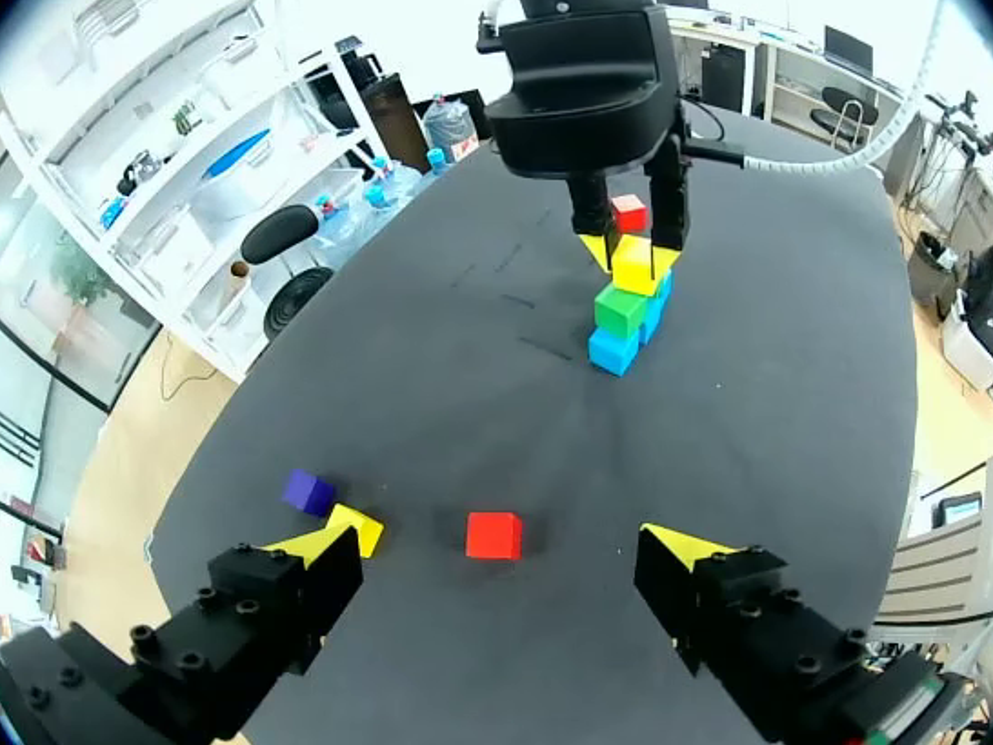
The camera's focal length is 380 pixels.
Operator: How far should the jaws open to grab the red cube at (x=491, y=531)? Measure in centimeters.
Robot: ~3.4 cm
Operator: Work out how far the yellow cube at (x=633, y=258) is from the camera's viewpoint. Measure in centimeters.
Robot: ~23.8 cm
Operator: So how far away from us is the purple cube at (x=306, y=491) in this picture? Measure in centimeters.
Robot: ~27.9 cm
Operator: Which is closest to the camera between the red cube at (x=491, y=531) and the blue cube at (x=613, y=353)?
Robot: the red cube
